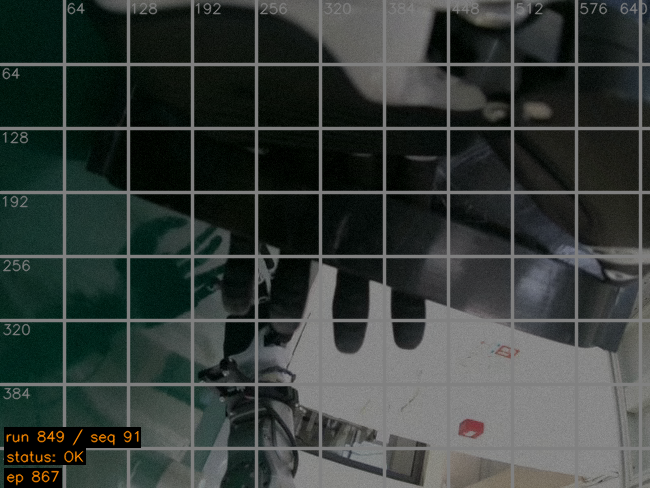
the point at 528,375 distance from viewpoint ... 33.8 inches
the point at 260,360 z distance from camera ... 14.0 inches
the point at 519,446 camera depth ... 34.6 inches
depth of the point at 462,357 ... 35.1 inches
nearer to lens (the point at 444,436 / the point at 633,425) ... the point at 633,425
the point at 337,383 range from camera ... 37.7 inches
